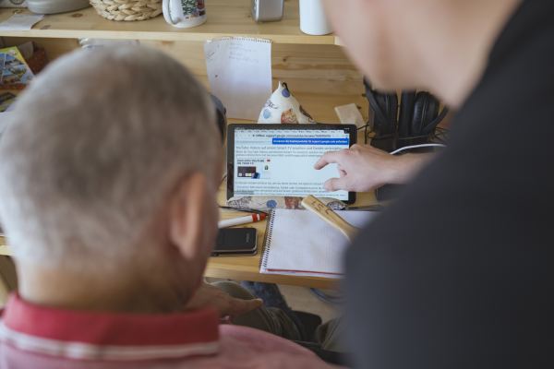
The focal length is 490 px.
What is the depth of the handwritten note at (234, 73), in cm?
139.2
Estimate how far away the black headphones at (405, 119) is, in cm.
126.1
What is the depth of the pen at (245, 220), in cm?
113.3
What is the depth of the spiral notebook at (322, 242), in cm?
106.3
